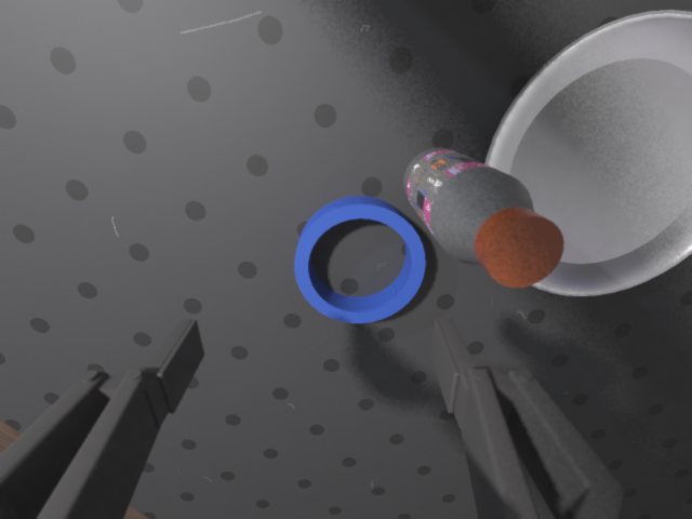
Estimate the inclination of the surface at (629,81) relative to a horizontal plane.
0°
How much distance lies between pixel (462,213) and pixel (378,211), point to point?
90 mm
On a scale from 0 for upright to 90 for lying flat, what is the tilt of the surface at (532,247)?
90°
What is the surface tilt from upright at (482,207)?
22°
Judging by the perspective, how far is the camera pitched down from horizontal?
66°
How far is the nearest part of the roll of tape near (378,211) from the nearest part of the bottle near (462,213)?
9 mm
